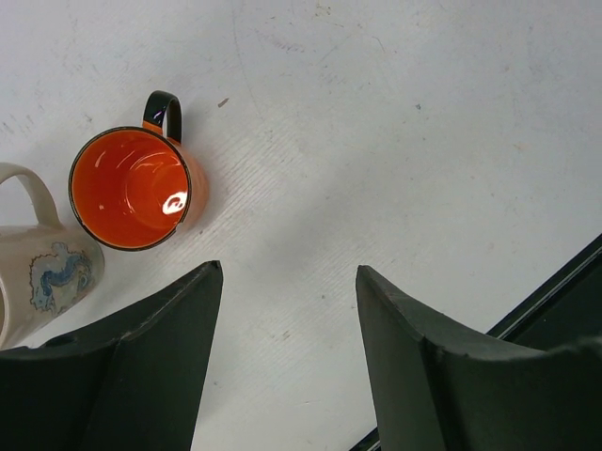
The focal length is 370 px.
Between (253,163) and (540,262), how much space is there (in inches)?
11.97

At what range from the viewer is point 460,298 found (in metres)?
0.371

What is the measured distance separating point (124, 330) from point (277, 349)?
0.987ft

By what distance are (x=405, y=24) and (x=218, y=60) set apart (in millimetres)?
178

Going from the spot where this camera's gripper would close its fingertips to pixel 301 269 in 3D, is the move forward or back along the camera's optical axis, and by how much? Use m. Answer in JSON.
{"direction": "forward", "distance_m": 0.210}

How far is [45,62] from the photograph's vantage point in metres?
0.331

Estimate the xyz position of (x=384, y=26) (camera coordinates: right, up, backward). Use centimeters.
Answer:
(8.0, 19.0, -34.3)

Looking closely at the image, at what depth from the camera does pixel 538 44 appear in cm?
35.1

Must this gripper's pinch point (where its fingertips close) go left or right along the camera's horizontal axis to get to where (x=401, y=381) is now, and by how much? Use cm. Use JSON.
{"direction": "right", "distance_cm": 2.8}

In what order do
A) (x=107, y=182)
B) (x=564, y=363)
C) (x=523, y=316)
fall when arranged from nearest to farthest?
1. (x=564, y=363)
2. (x=107, y=182)
3. (x=523, y=316)

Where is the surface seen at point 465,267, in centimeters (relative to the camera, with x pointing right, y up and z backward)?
(16.6, -3.8, -36.8)

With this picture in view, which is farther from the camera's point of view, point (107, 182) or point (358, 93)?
point (358, 93)

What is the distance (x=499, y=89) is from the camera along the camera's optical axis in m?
0.353

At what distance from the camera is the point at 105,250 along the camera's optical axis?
349 millimetres

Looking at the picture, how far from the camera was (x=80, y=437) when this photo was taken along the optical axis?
62 millimetres

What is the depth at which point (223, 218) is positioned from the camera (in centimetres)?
35.2

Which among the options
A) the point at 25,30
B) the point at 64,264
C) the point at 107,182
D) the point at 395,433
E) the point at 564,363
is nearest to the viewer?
the point at 564,363

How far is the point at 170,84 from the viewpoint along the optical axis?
338 millimetres

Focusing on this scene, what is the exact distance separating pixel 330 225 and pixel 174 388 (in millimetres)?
271

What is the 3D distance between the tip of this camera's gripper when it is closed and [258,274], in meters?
0.213

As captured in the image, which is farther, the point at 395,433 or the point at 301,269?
the point at 301,269

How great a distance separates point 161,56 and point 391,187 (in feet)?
0.808

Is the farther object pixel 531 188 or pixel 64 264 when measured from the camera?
pixel 531 188

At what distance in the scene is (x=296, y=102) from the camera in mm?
345

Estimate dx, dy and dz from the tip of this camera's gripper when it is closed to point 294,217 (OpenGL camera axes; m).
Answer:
(0.001, 0.029, -0.206)

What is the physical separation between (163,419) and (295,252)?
0.888 ft

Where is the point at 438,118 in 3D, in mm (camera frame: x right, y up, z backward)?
(134, 106, -353)
